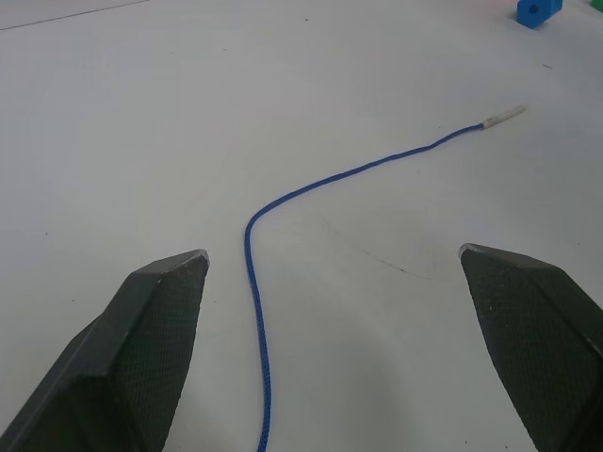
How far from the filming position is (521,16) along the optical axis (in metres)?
0.347

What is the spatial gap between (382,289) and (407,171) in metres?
0.078

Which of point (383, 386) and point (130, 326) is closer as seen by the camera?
point (130, 326)

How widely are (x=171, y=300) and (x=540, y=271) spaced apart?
0.075m

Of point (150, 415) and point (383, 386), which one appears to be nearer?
point (150, 415)

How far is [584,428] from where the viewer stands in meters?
0.061

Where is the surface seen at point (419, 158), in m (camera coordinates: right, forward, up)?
(0.068, 0.213, 0.038)

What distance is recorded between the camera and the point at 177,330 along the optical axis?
0.078 meters

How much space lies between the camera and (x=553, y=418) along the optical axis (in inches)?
2.56

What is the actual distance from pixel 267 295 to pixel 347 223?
53mm

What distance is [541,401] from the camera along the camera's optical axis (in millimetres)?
68

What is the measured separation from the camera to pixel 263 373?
0.129 meters

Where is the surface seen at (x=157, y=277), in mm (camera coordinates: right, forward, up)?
(-28, 73, -10)

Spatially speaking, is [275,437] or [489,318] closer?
[489,318]

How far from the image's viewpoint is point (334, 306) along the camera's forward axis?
149mm

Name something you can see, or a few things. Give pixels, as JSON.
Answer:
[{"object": "lace", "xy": [259, 311]}]

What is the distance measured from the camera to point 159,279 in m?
0.072

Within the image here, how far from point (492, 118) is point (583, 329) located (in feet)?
0.722
